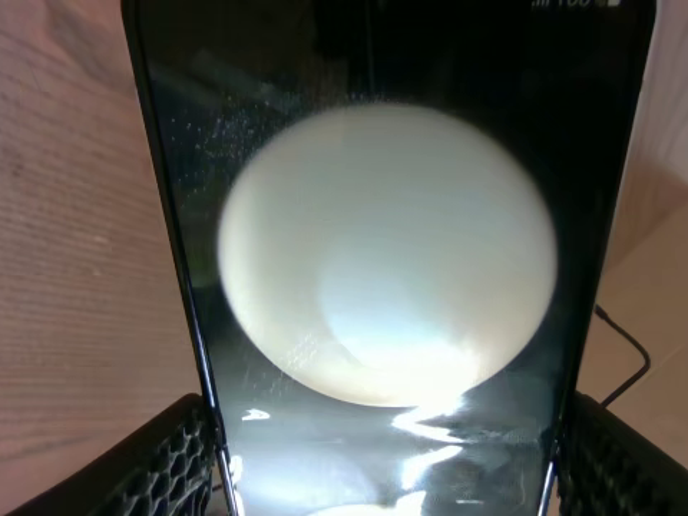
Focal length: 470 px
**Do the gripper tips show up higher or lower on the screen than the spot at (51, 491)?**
higher

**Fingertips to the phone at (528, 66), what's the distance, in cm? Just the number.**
7.1

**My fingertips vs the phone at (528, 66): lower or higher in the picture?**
lower

